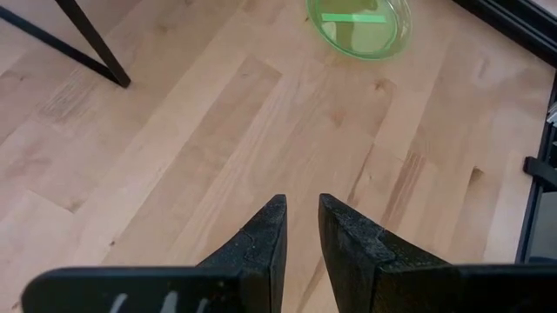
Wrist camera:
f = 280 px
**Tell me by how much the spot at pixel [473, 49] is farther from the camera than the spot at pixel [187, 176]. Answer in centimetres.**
14.1 centimeters.

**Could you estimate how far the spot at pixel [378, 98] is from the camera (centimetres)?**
36.9 centimeters.

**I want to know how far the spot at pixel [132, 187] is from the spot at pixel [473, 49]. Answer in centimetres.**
51.2 centimeters.

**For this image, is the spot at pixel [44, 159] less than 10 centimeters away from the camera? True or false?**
False.

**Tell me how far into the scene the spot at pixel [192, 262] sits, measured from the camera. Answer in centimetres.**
27.2 centimeters.

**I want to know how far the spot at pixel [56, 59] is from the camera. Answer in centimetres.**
29.2 centimeters.

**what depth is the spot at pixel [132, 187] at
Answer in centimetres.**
27.7 centimeters.

